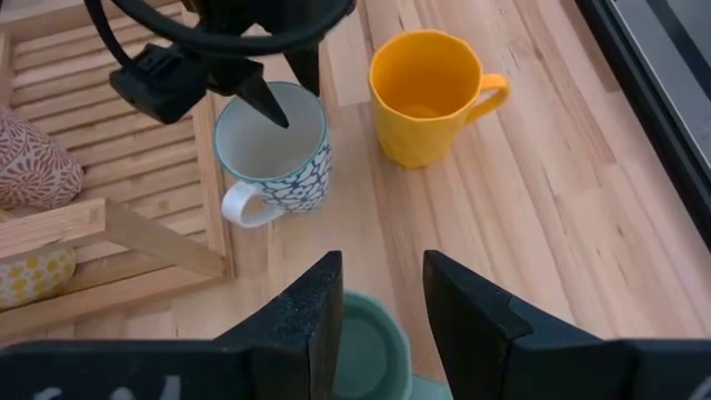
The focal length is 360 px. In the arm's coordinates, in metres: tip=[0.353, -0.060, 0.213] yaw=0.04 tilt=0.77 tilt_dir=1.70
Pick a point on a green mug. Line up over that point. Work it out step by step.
Green mug: at (373, 367)
Spot straight below the gripper: (386, 312)
Offset right in the picture ≈ -0.011 m
Offset up in the picture ≈ -0.034 m
Picture right, in the arm's axes = (cos(yaw), sin(yaw)) = (cos(0.04), sin(0.04)) = (0.999, 0.040)
Picture up, in the arm's axes = (-sin(yaw), cos(yaw)) = (-0.040, 0.999)
Move = offset right × picture right + offset up × picture up = -0.011 × (0.999, 0.040) + (-0.034) × (-0.040, 0.999) = (-0.010, -0.034) m
Goal = tip + move = (0.353, -0.060) + (-0.010, -0.034) = (0.343, -0.094) m
Distance to move = √((-0.010)² + (-0.034)²) = 0.035 m
Lined up to begin with (within 0.02 m)? 0.035 ≥ 0.02, so no
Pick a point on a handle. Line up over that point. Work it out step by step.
Handle: at (238, 196)
Spot straight below the gripper: (386, 312)
Offset right in the picture ≈ -0.102 m
Offset up in the picture ≈ 0.078 m
Picture right, in the arm's axes = (cos(yaw), sin(yaw)) = (cos(0.04), sin(0.04)) = (0.999, 0.040)
Picture up, in the arm's axes = (-sin(yaw), cos(yaw)) = (-0.040, 0.999)
Move = offset right × picture right + offset up × picture up = -0.102 × (0.999, 0.040) + 0.078 × (-0.040, 0.999) = (-0.105, 0.074) m
Goal = tip + move = (0.353, -0.060) + (-0.105, 0.074) = (0.248, 0.014) m
Distance to move = √((-0.105)² + 0.074²) = 0.128 m
Lined up to begin with (within 0.02 m)? 0.128 ≥ 0.02, so no
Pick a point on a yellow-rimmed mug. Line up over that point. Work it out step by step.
Yellow-rimmed mug: at (430, 79)
Spot straight below the gripper: (386, 312)
Offset right in the picture ≈ 0.049 m
Offset up in the picture ≈ 0.212 m
Picture right, in the arm's axes = (cos(yaw), sin(yaw)) = (cos(0.04), sin(0.04)) = (0.999, 0.040)
Picture up, in the arm's axes = (-sin(yaw), cos(yaw)) = (-0.040, 0.999)
Move = offset right × picture right + offset up × picture up = 0.049 × (0.999, 0.040) + 0.212 × (-0.040, 0.999) = (0.040, 0.214) m
Goal = tip + move = (0.353, -0.060) + (0.040, 0.214) = (0.393, 0.154) m
Distance to move = √(0.040² + 0.214²) = 0.218 m
Lined up to begin with (within 0.02 m)? 0.218 ≥ 0.02, so no
